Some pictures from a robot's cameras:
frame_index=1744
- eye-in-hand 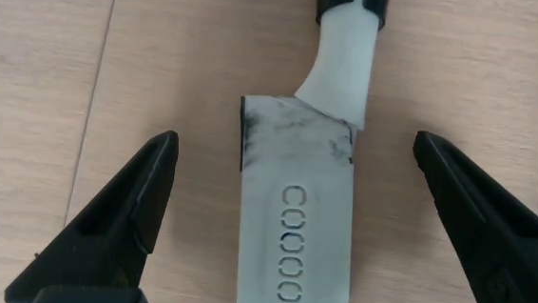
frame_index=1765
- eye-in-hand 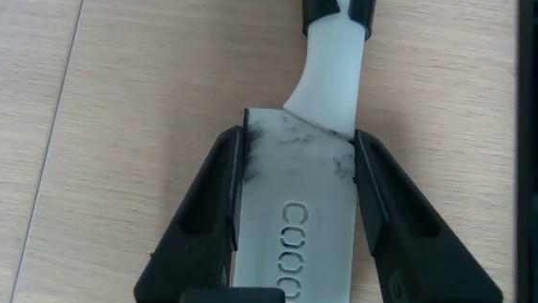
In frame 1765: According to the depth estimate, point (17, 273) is 13.0 cm from the camera.
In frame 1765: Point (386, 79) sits 14.2 cm from the camera.
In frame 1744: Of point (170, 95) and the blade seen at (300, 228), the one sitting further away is point (170, 95).
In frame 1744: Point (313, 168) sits 12.6 cm from the camera.
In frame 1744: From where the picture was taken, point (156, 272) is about 13.9 cm away.
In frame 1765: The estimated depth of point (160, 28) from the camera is 15.0 cm.
